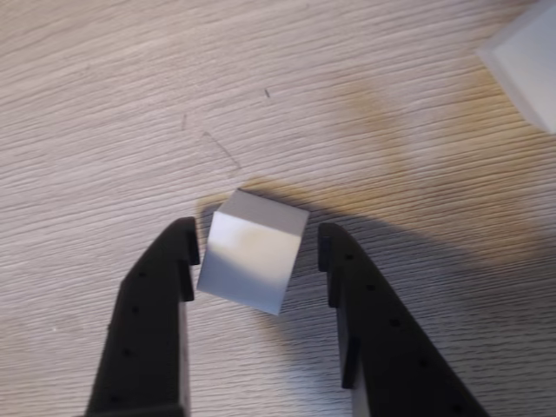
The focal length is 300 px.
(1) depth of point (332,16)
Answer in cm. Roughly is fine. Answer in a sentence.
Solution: Point (332,16) has a depth from the camera of 10 cm.
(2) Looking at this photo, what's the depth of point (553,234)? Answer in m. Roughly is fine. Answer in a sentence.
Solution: From where the picture was taken, point (553,234) is about 0.11 m away.
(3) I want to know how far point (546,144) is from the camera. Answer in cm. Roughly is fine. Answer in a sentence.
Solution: The range from the camera to point (546,144) is 11 cm.
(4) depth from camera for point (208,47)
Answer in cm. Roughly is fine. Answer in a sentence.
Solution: From the lens, point (208,47) is about 11 cm away.
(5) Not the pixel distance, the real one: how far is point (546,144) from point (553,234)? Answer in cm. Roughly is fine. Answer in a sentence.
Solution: The actual distance between point (546,144) and point (553,234) is close to 3 cm.
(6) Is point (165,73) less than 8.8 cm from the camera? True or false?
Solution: false
